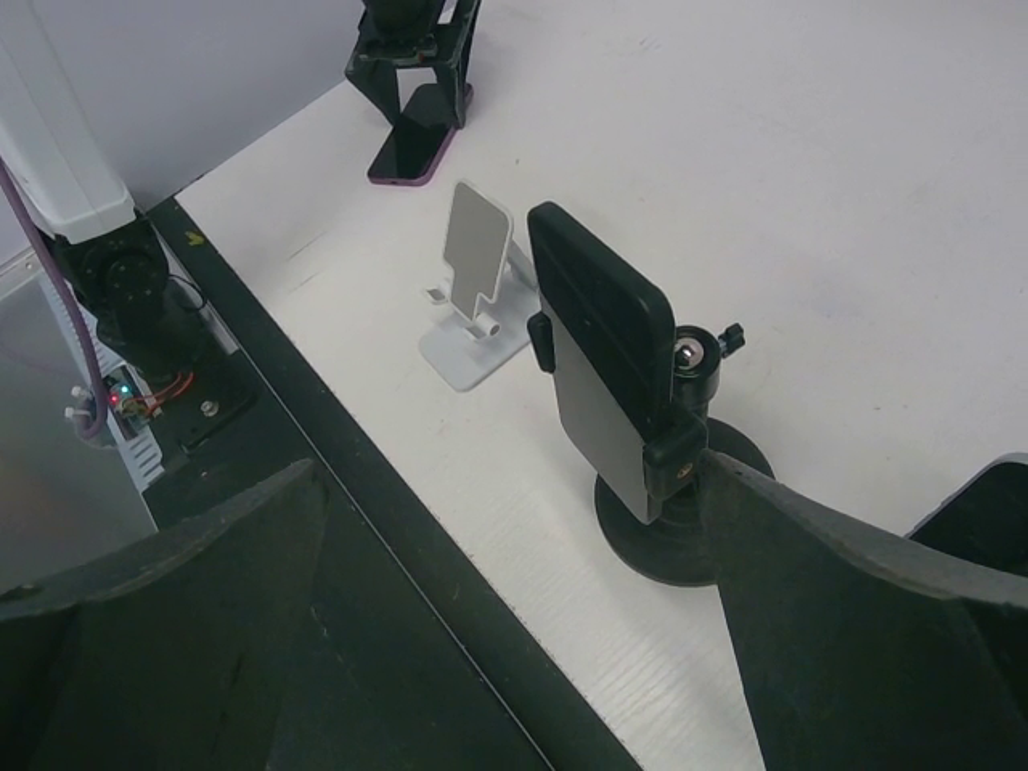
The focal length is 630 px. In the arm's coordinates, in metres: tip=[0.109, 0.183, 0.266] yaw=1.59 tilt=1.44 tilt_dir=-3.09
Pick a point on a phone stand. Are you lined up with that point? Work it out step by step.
Phone stand: pixel (686, 534)
Spot straight below the gripper: (606, 650)
Error right in the image ≈ 0.054 m
Error up in the image ≈ 0.061 m
Image right, in the arm's axes = (cos(yaw), sin(yaw)) = (cos(1.59), sin(1.59)) = (-0.019, 1.000)
Image up, in the arm's axes = (-sin(yaw), cos(yaw)) = (-1.000, -0.019)
Move = error right × image right + error up × image up = 0.054 × (-0.019, 1.000) + 0.061 × (-1.000, -0.019) = (-0.062, 0.053) m
Goal = tip + move = (0.109, 0.183) + (-0.062, 0.053) = (0.047, 0.236) m
Distance to move = √((-0.062)² + 0.053²) = 0.082 m
Lined up (within 0.02 m)? 0.082 ≥ 0.02, so no
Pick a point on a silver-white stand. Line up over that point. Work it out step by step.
Silver-white stand: pixel (474, 291)
Spot straight below the gripper: (606, 650)
Error right in the image ≈ -0.070 m
Error up in the image ≈ 0.229 m
Image right, in the arm's axes = (cos(yaw), sin(yaw)) = (cos(1.59), sin(1.59)) = (-0.019, 1.000)
Image up, in the arm's axes = (-sin(yaw), cos(yaw)) = (-1.000, -0.019)
Move = error right × image right + error up × image up = -0.070 × (-0.019, 1.000) + 0.229 × (-1.000, -0.019) = (-0.228, -0.074) m
Goal = tip + move = (0.109, 0.183) + (-0.228, -0.074) = (-0.119, 0.109) m
Distance to move = √((-0.228)² + (-0.074)²) = 0.240 m
Lined up before moving (within 0.02 m)? 0.240 ≥ 0.02, so no
